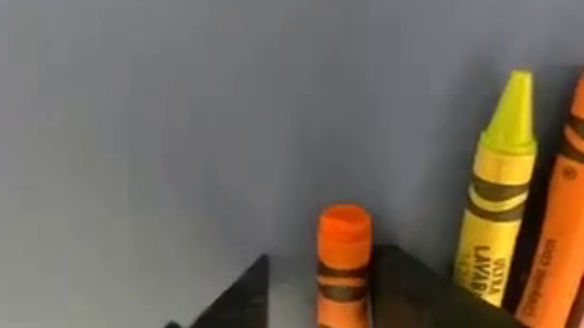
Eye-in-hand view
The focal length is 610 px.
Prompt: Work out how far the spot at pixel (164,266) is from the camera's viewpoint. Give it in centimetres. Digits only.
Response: 11

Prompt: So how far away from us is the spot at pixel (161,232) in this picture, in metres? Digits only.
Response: 0.10

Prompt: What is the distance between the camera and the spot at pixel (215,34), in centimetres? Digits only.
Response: 9

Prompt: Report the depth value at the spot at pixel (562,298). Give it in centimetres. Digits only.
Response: 10

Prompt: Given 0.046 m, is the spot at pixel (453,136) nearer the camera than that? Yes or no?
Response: no

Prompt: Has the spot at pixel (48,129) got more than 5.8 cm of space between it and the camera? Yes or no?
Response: yes

